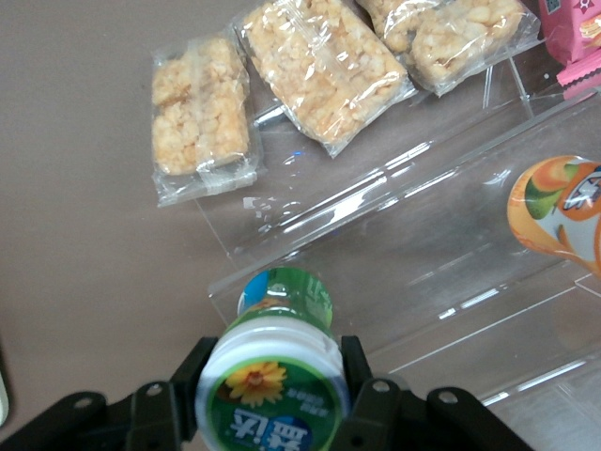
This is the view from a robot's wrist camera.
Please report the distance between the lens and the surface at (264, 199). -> approx. 11 inches
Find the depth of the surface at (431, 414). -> approx. 4 inches
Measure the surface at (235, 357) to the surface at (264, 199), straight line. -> approx. 7 inches
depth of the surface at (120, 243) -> approx. 11 inches
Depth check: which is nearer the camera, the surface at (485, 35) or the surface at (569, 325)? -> the surface at (485, 35)
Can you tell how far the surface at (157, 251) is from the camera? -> approx. 12 inches
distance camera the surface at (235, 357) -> approx. 5 inches
